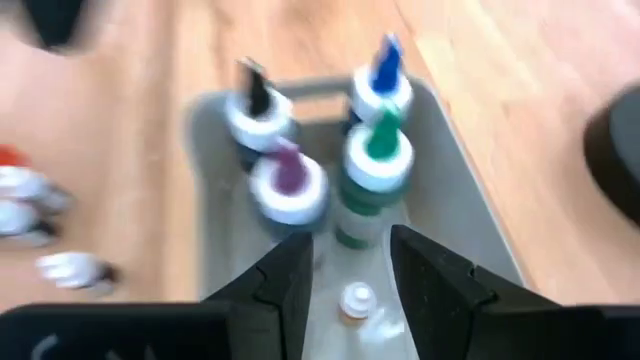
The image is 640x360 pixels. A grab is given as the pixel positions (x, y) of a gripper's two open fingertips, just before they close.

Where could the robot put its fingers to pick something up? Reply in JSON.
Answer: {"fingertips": [[77, 328], [108, 231]]}

